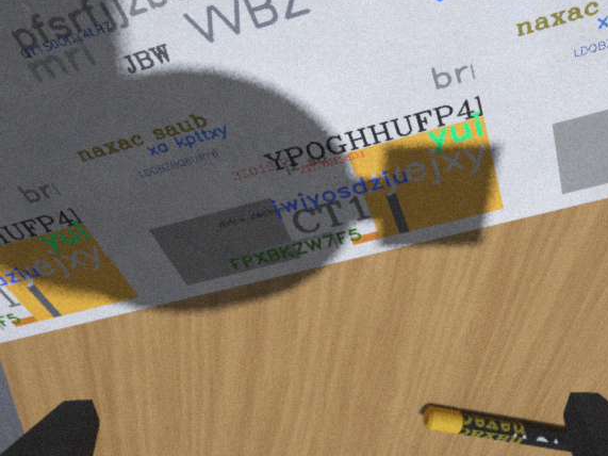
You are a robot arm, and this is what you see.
Query: For this frame, decide whether the end effector is aligned with the spot at (525, 159) to within 20mm. True or false?
Result: False
Query: How far from the tips of my gripper is the pencil, in mm? Tell me briefly.
Result: The gap is 134mm.
Query: how far left-right is the spot at (235, 52) relative to the hand
(Unit: mm) Tell me briefly.
Result: My estimate is 19mm left.
Query: Are the gripper and the spot at (239, 322) aligned to within 46mm? True or false?
Result: False
